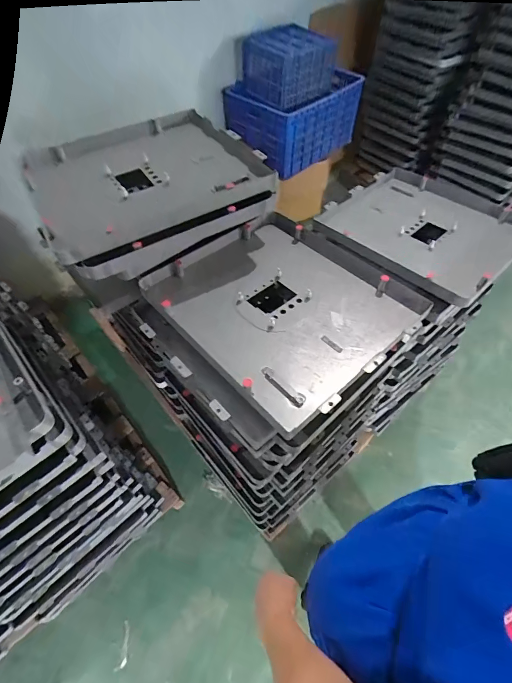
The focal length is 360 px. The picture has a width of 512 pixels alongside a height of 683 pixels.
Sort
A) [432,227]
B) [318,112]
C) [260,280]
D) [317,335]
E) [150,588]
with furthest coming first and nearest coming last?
[318,112]
[150,588]
[432,227]
[260,280]
[317,335]

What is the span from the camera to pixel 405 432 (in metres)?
1.343

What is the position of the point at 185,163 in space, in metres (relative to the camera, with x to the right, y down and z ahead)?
(-0.169, -0.427, 0.855)

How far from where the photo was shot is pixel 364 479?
125.0 cm

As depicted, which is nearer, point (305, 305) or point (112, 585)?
point (305, 305)

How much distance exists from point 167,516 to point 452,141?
2037 mm

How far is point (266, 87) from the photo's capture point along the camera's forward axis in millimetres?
1570

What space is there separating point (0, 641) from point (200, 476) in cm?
64.4

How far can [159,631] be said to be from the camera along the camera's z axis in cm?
102.3

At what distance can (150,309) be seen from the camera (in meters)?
0.696

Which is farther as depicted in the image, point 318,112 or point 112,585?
point 318,112

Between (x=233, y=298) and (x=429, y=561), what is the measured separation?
524 mm

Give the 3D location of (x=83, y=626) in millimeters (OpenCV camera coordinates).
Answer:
(-499, 823, 1031)

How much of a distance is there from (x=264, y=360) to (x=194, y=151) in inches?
21.78

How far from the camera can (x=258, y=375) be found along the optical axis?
23.12 inches

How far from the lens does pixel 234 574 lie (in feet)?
3.613

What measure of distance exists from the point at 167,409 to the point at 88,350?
56.6cm

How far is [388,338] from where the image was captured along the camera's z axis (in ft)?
2.049

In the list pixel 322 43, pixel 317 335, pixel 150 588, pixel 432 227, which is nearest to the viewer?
pixel 317 335

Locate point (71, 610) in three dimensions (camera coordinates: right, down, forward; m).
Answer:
(-0.542, 0.791, 1.049)

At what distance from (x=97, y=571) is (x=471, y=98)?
2416mm

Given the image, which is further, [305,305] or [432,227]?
[432,227]

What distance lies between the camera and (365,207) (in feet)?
3.261
